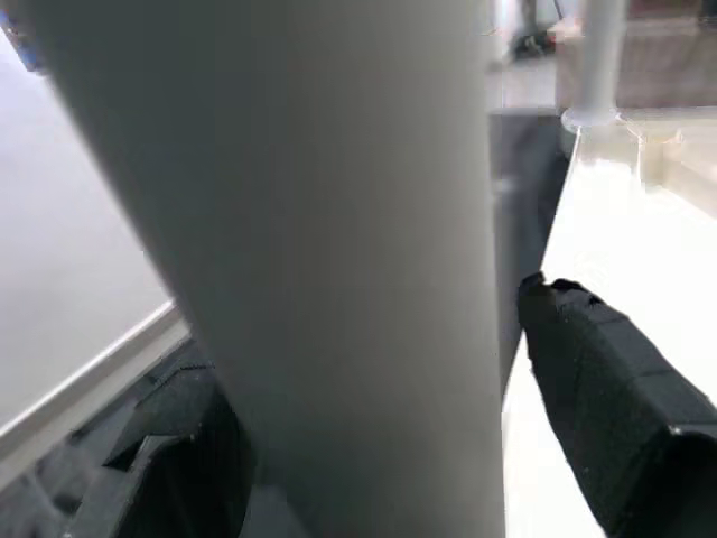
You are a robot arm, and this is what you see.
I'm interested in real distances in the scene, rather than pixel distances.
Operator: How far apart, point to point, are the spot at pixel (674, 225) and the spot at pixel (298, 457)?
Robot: 36.7 centimetres
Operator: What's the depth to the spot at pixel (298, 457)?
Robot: 6.5 centimetres
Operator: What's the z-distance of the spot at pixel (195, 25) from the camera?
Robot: 4.0 centimetres
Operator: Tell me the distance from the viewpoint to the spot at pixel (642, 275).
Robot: 29.9 centimetres
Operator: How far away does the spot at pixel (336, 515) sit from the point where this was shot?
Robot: 6.9 centimetres
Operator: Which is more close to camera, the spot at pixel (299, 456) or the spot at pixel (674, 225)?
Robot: the spot at pixel (299, 456)
